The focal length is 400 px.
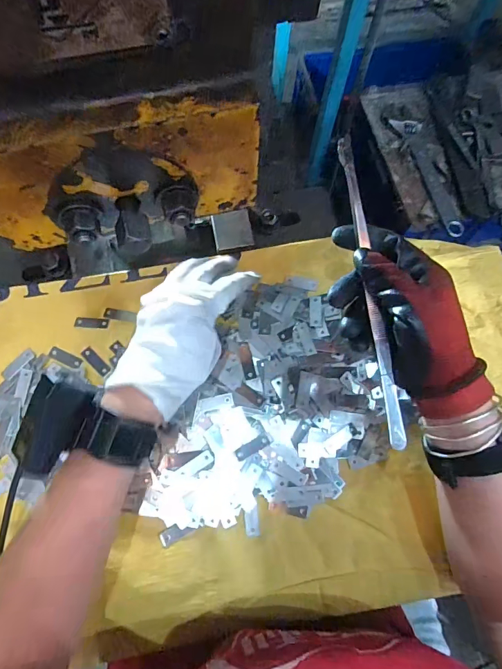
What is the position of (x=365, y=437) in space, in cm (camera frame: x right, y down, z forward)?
(10.9, 9.8, 37.9)

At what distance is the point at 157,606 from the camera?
13.00 inches

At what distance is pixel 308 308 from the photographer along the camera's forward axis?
41.4 centimetres

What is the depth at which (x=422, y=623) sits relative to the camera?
0.451 metres

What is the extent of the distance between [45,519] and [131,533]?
9.2 centimetres

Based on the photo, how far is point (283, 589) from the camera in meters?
0.333

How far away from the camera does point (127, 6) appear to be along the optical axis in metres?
0.154

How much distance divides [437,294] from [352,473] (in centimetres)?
18.3

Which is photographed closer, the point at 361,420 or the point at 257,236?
the point at 361,420

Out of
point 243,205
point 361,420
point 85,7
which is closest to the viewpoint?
point 85,7

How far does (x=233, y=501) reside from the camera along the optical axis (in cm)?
36.2

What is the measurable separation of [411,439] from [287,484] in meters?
0.123

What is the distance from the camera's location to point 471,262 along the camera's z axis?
41.5 cm

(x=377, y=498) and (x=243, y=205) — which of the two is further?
(x=377, y=498)

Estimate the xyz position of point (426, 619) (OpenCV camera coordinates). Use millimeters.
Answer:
(199, 323, 452)

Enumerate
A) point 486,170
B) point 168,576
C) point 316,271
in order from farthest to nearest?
1. point 486,170
2. point 316,271
3. point 168,576

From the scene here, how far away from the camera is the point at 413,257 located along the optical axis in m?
0.302

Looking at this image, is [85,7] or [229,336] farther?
[229,336]

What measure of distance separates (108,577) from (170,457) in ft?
0.350

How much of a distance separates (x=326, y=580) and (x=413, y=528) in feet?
0.296

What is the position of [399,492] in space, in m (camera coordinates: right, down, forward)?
(0.134, 0.143, 0.361)

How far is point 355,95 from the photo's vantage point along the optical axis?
785mm

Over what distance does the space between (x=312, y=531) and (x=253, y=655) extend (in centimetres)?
11.9
